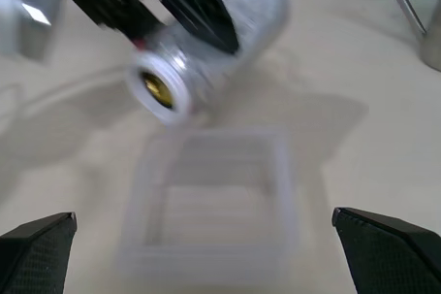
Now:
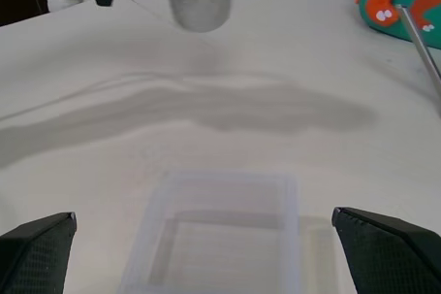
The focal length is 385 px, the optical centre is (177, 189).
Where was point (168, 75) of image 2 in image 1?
hidden
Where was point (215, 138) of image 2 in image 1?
hidden
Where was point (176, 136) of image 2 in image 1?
hidden
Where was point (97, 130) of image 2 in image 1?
[76, 105]
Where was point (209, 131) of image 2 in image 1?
hidden
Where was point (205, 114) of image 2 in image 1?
hidden
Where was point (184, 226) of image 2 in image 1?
[174, 189]
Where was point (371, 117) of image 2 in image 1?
[351, 66]
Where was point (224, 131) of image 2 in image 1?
hidden
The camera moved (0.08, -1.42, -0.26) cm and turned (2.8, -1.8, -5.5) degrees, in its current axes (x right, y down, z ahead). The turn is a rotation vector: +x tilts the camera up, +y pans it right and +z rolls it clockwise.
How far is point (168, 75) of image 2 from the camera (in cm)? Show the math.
In image 1: hidden, so can't triangulate
Depth ≈ 46.3 cm
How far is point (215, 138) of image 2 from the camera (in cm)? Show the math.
In image 1: hidden, so can't triangulate
Depth ≈ 37.6 cm
